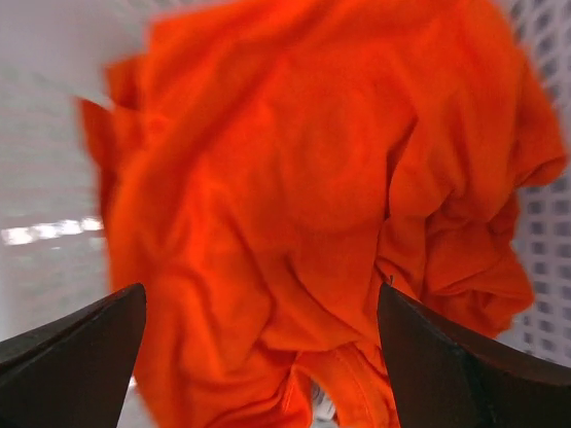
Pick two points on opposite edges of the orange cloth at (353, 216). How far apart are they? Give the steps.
Physical size ≈ 21.0 cm
Endpoints: (112, 278), (564, 162)
Apparent size = √((564 - 112)² + (278 - 162)²) = 467 px
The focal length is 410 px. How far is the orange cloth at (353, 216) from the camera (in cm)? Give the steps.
Depth = focal length · physical size / apparent size = 410 · 21.0 / 467 = 18.4 cm
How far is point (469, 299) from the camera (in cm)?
21.6
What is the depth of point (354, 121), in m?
0.186
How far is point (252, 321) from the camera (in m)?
0.199
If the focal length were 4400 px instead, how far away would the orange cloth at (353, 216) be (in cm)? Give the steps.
Depth = focal length · physical size / apparent size = 4400 · 21.0 / 467 = 197.9 cm
